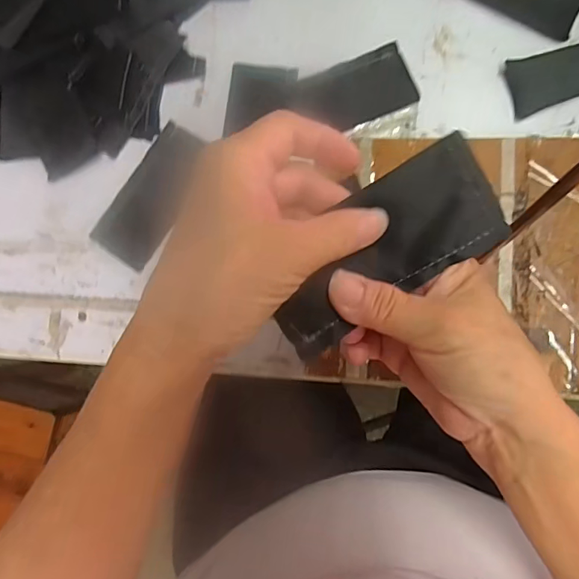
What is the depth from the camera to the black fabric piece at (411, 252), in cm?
20.9
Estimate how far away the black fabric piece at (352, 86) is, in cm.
35.5
